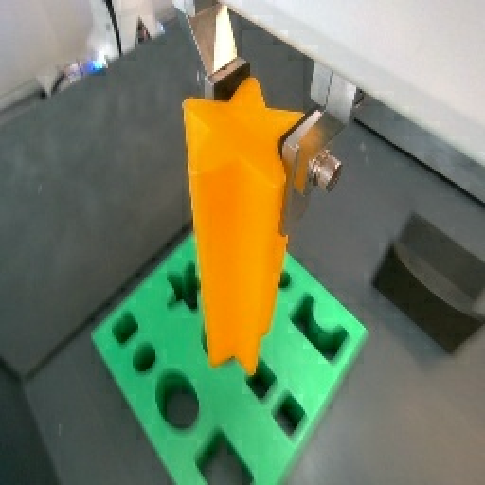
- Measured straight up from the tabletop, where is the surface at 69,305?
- It's 25 millimetres up.
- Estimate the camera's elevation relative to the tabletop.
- The camera is at 372 millimetres.
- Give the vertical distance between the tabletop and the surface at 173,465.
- It's 52 millimetres up.
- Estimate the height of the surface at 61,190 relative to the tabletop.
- It's 106 millimetres up.
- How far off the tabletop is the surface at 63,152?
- Its height is 129 millimetres.
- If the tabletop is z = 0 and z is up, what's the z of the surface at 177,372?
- It's 48 millimetres up.
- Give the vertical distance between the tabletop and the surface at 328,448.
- Its height is 0 millimetres.
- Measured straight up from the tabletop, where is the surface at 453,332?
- Its height is 30 millimetres.
